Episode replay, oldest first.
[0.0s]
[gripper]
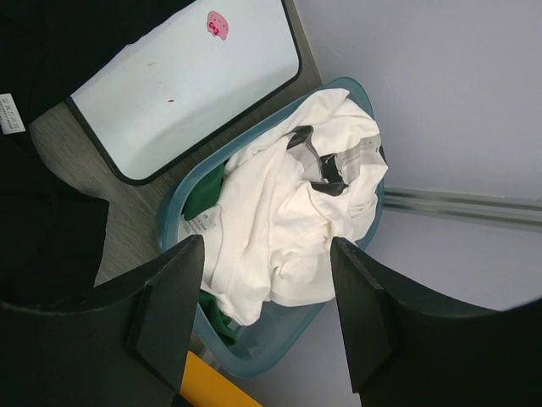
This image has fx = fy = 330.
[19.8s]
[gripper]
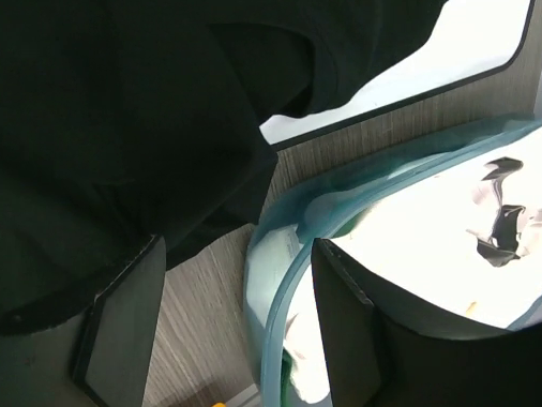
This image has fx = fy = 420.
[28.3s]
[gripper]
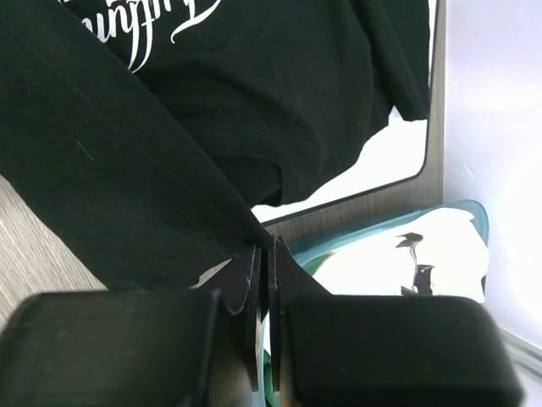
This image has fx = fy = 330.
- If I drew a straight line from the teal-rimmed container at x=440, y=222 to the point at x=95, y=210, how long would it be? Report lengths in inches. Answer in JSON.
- {"value_in": 14.0}
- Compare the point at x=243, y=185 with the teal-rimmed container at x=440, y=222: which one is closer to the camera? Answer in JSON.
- {"value": "point at x=243, y=185"}
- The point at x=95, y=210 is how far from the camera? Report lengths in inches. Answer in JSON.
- {"value_in": 10.0}
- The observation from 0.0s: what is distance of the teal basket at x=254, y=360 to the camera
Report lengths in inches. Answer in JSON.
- {"value_in": 13.8}
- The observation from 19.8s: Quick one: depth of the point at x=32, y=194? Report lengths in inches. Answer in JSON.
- {"value_in": 7.0}
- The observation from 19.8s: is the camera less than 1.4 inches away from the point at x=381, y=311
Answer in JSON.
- {"value": false}
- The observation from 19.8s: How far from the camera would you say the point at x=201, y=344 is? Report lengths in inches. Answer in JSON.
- {"value_in": 12.1}
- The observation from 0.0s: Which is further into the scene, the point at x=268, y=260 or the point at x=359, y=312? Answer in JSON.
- {"value": "point at x=268, y=260"}
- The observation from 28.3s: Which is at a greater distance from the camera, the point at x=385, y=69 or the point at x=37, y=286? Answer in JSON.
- {"value": "point at x=385, y=69"}
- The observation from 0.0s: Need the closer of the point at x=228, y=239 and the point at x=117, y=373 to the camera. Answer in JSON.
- {"value": "point at x=117, y=373"}
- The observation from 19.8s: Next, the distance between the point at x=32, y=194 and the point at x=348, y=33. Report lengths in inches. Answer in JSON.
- {"value_in": 7.2}
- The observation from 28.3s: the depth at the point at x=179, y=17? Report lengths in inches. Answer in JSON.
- {"value_in": 9.9}
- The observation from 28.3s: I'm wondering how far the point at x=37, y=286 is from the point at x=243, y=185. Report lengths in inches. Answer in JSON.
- {"value_in": 7.2}
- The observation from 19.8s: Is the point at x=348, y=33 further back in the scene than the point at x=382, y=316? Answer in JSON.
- {"value": true}
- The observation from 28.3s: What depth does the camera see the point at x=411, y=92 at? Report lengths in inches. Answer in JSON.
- {"value_in": 13.7}
